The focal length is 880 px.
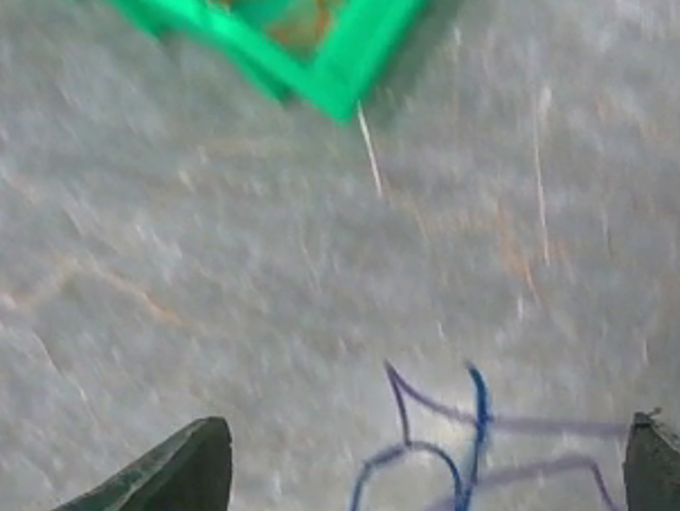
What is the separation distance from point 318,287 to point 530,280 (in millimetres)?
102

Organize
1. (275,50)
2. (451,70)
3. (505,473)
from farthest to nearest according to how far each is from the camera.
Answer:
(451,70)
(275,50)
(505,473)

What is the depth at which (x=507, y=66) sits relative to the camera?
42.6 cm

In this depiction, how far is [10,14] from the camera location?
55.1cm

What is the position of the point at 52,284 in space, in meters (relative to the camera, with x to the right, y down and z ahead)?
(-0.150, 0.016, 0.482)

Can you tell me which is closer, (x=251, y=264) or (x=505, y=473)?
(x=505, y=473)

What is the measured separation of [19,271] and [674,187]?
34.0 centimetres

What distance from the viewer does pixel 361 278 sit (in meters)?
0.420

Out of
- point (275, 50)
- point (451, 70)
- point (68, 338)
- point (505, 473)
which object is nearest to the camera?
point (505, 473)

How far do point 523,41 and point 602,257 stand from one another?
116mm

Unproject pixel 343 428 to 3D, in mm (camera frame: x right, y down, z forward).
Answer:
(2, 79, 400)

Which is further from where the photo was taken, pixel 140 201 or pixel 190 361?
pixel 140 201

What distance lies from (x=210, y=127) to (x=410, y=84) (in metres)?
0.109

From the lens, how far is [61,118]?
1.686 feet

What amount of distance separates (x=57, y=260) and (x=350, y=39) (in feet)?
0.651

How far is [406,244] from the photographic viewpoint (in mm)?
417

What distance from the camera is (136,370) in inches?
17.67

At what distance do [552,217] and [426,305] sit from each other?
0.070m

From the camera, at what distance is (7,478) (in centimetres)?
45.7

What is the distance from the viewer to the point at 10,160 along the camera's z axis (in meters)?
0.518

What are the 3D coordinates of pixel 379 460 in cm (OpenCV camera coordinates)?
(1.8, 9.2, 39.0)

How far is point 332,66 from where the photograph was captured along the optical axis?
16.11 inches

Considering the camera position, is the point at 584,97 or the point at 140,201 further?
the point at 140,201
